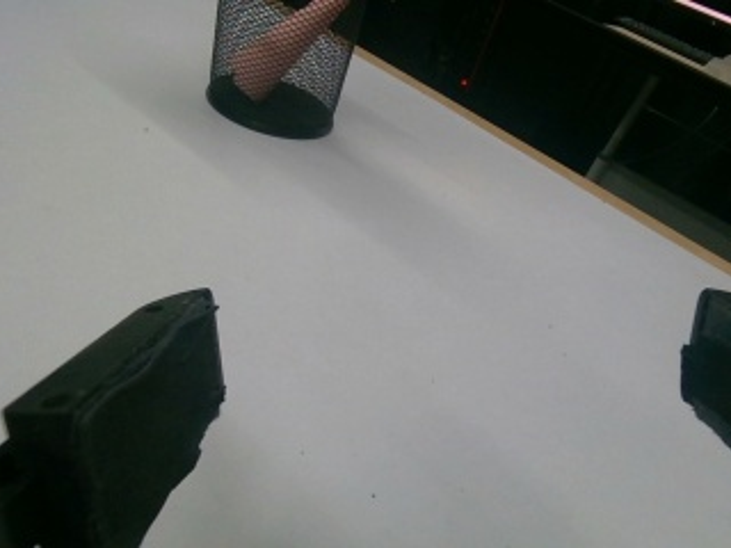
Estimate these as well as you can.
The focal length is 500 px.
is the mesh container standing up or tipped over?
It's standing upright on its base.
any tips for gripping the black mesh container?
Squeeze gently, the mesh could bend
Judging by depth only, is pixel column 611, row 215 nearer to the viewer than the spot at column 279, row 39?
No
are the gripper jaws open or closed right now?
They're open, with a wide gap between them.
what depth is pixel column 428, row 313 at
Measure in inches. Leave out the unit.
8.7
